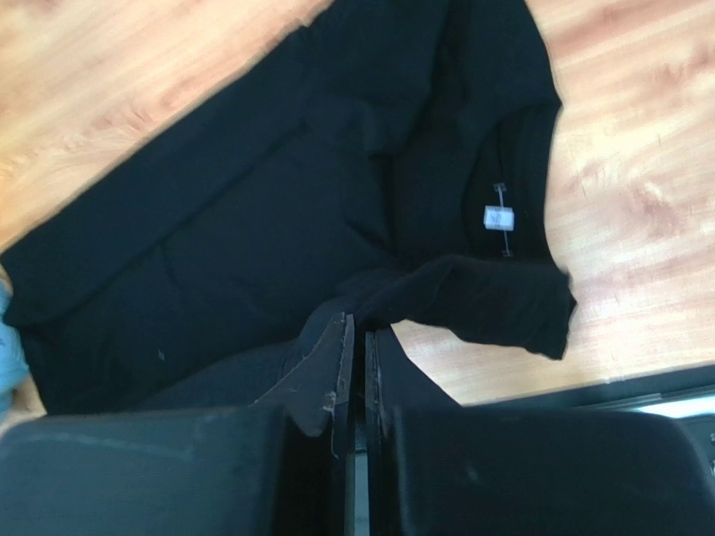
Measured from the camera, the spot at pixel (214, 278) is 483 mm away.
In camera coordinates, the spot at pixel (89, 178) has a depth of 546 mm.
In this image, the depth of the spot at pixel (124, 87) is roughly 519 mm.
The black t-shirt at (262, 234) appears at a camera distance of 460 mm.
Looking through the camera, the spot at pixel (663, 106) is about 331 mm away.
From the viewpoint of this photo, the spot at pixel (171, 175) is 497 mm away.
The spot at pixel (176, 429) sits 34 mm from the camera.
